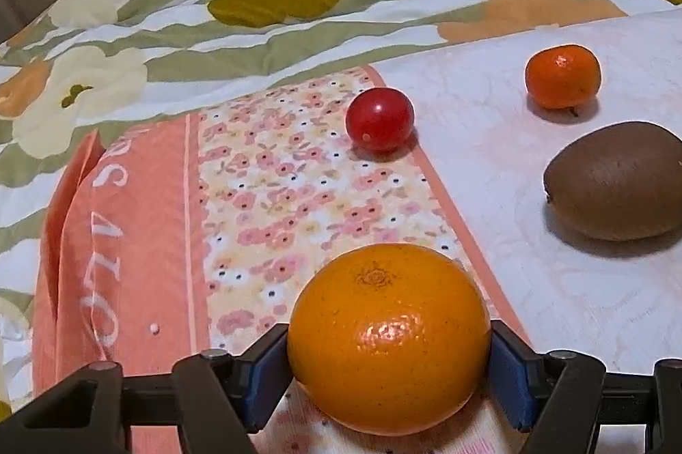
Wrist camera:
A grasp on the big orange at <387, 347> requires a jaw opening of about 0.05 m.
